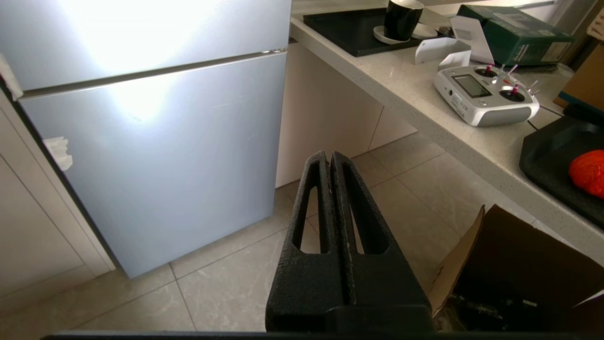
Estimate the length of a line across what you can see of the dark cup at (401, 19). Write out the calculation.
Physical size ≈ 8.2 cm
Edges: (386, 15), (417, 23)
Apparent size = √((417 - 386)² + (23 - 15)²) = 32 px
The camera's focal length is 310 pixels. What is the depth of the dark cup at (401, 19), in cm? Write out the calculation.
Distance = focal length × physical size / apparent size = 310 × 8.2 / 32 = 79.4 cm
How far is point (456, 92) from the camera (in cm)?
60.7
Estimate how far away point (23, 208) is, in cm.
81.6
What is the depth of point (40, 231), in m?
0.886
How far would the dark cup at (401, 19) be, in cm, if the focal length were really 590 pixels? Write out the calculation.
Distance = focal length × physical size / apparent size = 590 × 8.2 / 32 = 151.2 cm
